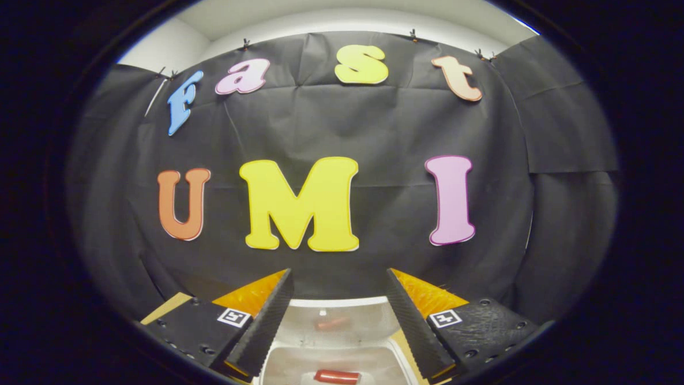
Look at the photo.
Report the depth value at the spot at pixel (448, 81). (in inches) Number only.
18.8
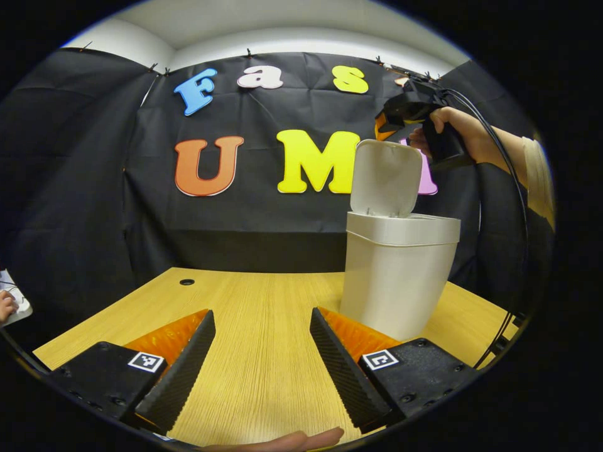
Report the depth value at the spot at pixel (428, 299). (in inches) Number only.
11.1
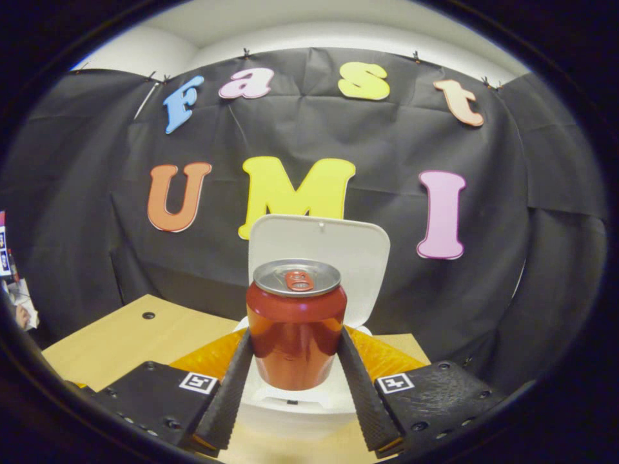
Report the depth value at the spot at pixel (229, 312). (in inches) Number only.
26.7
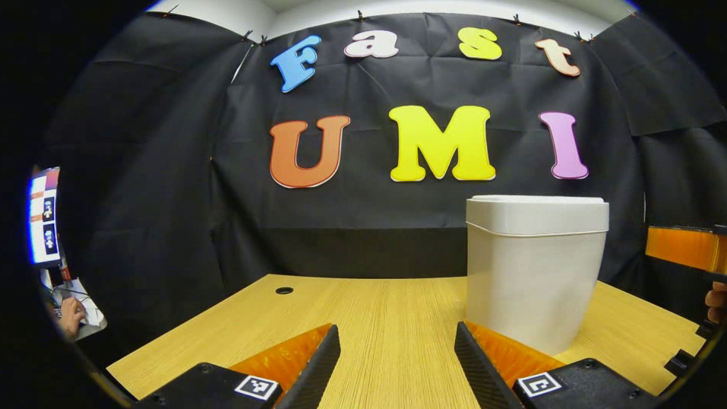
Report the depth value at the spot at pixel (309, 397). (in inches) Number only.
2.9
